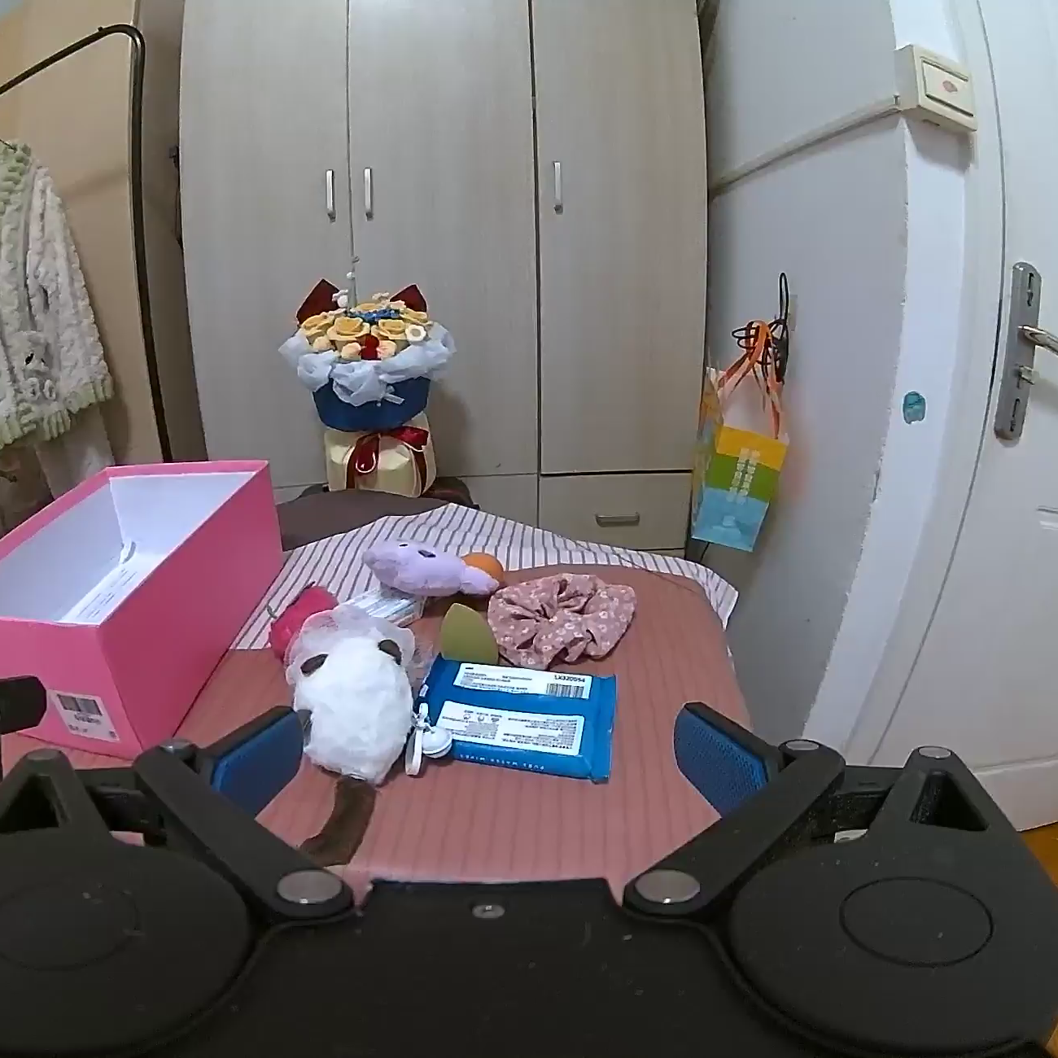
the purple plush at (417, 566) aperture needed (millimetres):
42
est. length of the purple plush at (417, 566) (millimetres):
110
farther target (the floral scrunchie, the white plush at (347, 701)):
floral scrunchie
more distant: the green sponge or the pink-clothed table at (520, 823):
green sponge
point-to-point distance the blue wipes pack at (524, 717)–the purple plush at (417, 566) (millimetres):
159
